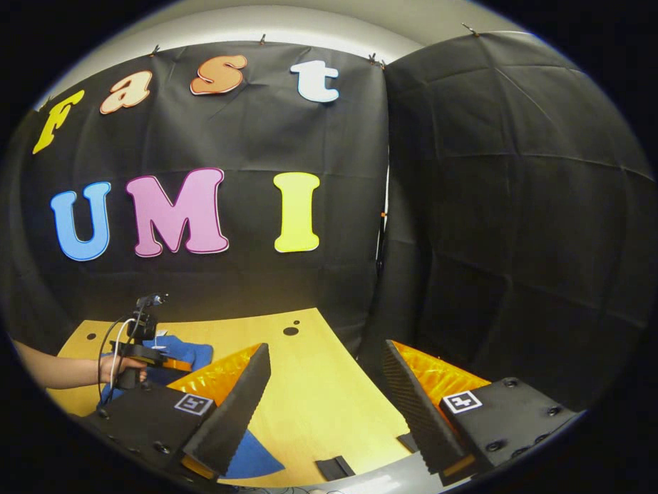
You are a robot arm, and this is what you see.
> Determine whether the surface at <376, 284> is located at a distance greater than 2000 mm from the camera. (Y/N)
N
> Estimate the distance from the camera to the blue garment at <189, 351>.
I'd estimate 539 mm.
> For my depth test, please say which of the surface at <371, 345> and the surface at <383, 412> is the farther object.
The surface at <371, 345> is more distant.
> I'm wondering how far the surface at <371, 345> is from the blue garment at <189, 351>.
~828 mm
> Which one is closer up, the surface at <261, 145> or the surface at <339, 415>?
Pretty sure it's the surface at <339, 415>.
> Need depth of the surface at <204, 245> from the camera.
692 mm or so.
